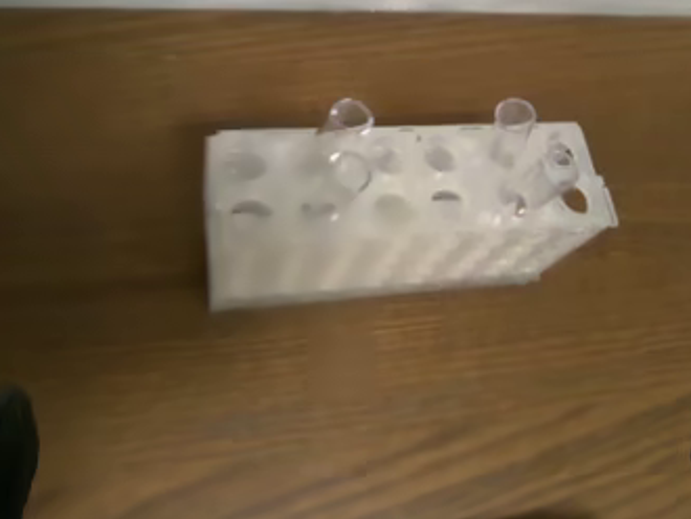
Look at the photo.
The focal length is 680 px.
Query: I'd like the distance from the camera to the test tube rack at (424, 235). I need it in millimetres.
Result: 307 mm
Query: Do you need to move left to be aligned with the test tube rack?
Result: no
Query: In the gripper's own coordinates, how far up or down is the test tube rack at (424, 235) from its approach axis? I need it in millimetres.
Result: 86 mm down
